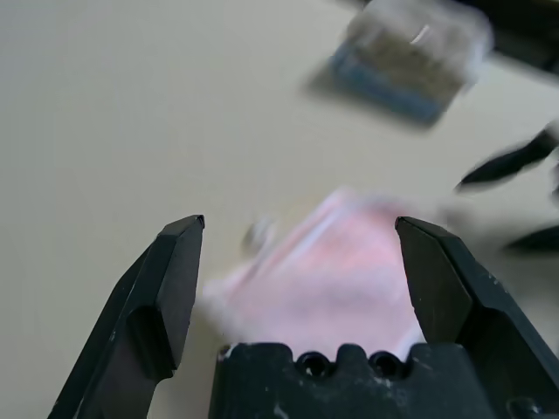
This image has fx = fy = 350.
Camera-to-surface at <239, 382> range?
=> Around 5.6 cm.
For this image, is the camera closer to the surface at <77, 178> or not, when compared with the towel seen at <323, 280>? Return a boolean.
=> false
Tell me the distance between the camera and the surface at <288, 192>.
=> Estimated at 34.4 cm.
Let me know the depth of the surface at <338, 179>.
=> 36.1 cm or so.
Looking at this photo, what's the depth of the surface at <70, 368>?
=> 23.1 cm or so.
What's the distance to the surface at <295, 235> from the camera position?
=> About 29.8 cm.
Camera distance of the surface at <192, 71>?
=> The camera is 46.1 cm from the surface at <192, 71>.
